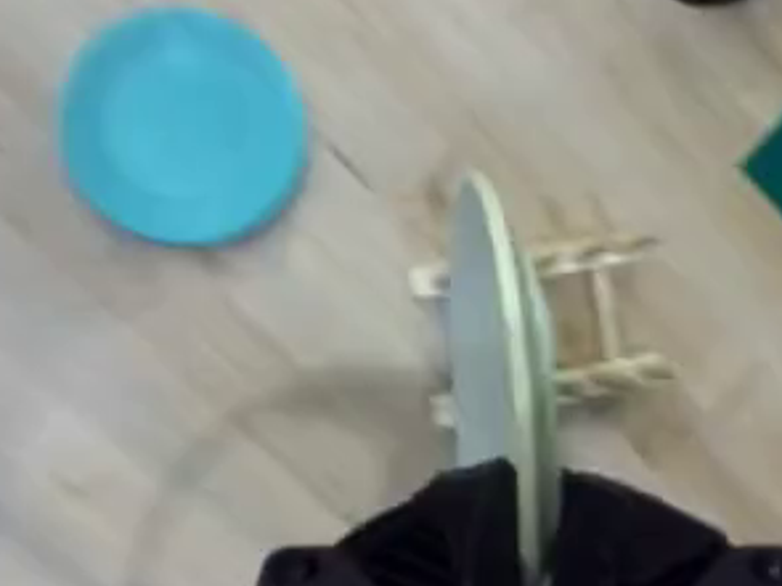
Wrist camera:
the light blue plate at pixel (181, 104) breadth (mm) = 113
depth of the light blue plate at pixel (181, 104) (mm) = 473
